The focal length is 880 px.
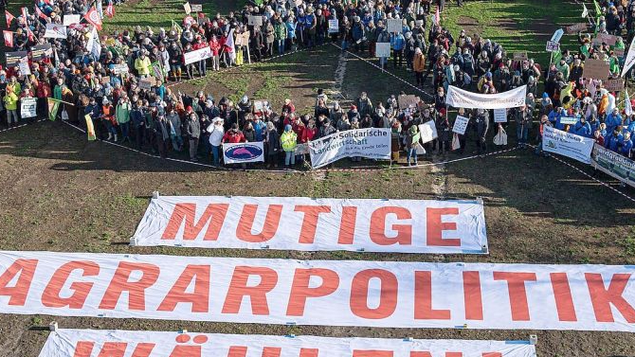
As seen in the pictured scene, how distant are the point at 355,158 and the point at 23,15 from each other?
15673 mm

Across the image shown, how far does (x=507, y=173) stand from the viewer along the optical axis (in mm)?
26825

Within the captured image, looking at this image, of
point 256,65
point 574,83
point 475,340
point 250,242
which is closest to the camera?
point 475,340

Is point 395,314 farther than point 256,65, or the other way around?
point 256,65

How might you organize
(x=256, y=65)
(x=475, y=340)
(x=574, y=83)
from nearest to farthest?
(x=475, y=340)
(x=574, y=83)
(x=256, y=65)

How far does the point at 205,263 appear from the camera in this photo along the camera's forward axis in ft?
77.3

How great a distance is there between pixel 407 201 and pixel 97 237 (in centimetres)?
890

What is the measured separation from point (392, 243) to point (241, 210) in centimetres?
466

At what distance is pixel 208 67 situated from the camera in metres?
34.1

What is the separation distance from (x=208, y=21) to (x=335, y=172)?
10.5m

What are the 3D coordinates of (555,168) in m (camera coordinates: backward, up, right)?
(-26.99, 0.32, 7.30)

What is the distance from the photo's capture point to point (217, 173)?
2755 cm

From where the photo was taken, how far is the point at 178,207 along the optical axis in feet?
84.9

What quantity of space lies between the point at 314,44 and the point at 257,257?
1380 cm

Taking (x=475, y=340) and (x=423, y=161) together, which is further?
(x=423, y=161)

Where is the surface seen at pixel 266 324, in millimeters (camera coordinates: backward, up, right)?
(-21351, -3525, -1224)

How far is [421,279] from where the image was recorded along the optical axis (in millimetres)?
22602

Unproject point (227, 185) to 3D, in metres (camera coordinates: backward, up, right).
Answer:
(-26.96, -0.20, -2.73)

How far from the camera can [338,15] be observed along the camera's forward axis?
34.7 metres

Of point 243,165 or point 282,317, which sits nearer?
point 282,317

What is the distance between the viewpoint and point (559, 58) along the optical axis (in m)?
31.5

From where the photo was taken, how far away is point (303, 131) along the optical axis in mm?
27273

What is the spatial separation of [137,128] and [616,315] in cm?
1585
